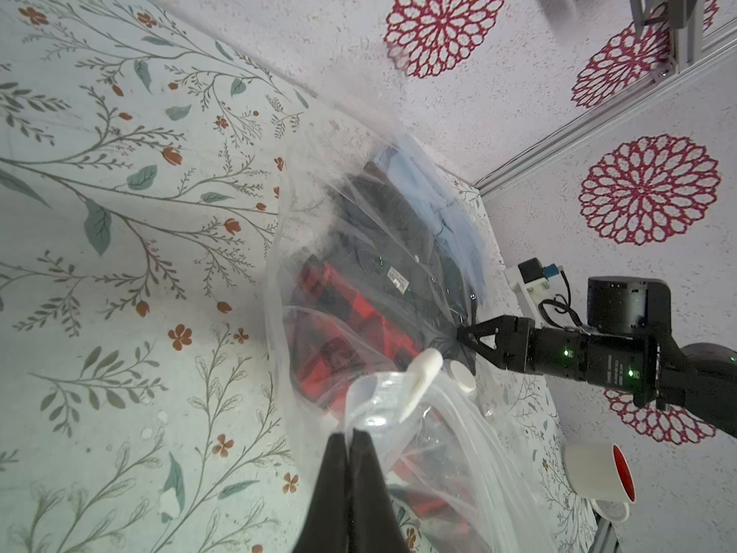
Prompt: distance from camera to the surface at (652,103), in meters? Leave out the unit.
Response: 0.642

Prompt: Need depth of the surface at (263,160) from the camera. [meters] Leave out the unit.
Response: 0.323

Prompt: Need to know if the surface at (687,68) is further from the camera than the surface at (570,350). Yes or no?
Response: yes

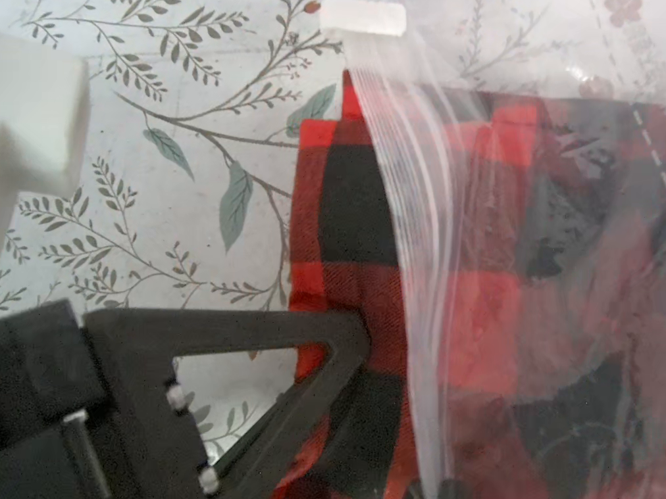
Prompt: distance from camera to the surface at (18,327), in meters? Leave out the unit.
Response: 0.103

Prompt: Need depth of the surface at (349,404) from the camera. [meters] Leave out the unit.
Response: 0.152

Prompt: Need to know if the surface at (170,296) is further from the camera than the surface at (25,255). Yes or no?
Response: no

